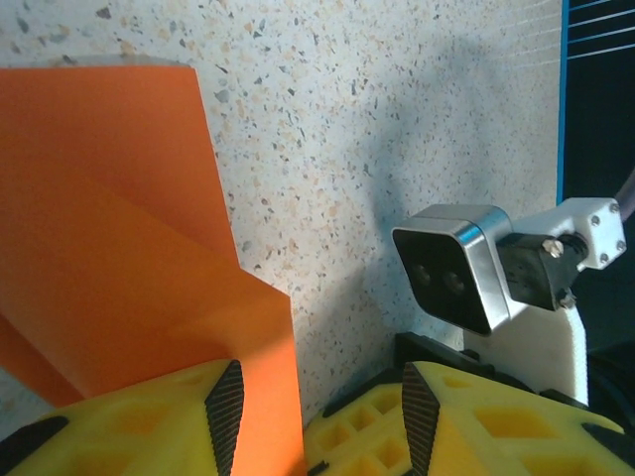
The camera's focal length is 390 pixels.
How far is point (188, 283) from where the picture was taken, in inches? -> 3 inches
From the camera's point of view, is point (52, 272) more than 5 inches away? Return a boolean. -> False
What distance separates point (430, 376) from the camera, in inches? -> 3 inches
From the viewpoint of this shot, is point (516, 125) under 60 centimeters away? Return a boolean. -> True
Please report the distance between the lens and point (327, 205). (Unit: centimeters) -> 14 centimeters
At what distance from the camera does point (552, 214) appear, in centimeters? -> 13 centimeters
